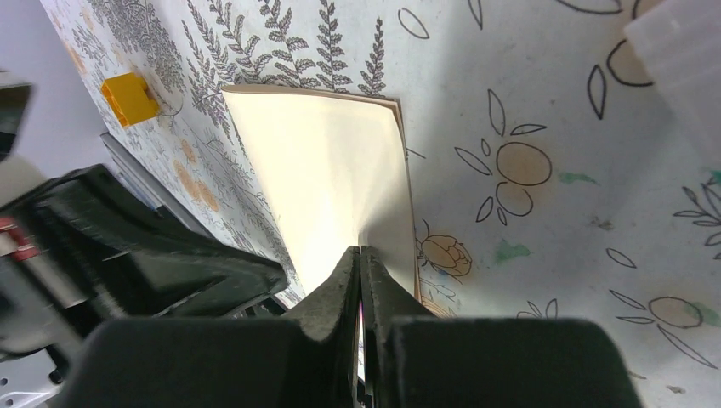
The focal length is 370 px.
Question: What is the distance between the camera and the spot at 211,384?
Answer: Estimated at 3.0 cm.

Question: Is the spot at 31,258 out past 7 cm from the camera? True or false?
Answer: True.

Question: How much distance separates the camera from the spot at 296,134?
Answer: 14.2 cm from the camera.

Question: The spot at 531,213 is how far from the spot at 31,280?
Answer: Approximately 20.1 cm.

